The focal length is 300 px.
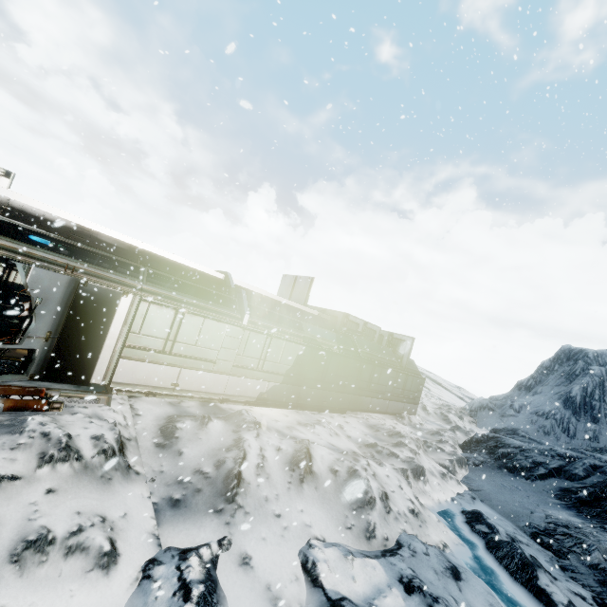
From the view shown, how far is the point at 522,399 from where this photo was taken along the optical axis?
30.2 metres

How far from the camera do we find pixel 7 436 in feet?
17.0

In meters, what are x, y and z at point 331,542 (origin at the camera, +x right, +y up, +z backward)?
(0.61, -5.20, -6.59)

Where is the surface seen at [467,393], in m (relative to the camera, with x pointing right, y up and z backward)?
(28.47, -15.60, -52.81)

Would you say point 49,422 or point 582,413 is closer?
point 49,422

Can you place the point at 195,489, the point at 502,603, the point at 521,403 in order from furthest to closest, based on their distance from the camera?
the point at 521,403 > the point at 502,603 > the point at 195,489

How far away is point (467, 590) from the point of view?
662cm

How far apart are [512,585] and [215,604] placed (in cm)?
753

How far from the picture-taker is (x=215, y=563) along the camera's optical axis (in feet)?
17.0

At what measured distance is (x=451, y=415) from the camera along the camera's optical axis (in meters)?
25.0

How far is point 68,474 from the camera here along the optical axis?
526 cm

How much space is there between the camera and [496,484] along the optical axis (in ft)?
44.3

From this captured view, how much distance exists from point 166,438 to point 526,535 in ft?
39.9

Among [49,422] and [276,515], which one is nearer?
[49,422]

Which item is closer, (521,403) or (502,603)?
(502,603)

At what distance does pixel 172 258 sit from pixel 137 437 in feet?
23.3

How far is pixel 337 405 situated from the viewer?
15.0 meters

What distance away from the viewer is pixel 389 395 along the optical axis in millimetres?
17797

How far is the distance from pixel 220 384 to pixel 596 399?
31742 millimetres

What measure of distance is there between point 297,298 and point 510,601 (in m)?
16.7

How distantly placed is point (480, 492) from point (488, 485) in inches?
42.8

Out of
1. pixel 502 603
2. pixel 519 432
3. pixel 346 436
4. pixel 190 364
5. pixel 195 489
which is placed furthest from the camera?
pixel 519 432

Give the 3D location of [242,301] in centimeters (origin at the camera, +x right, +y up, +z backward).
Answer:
(-240, 9, -1190)
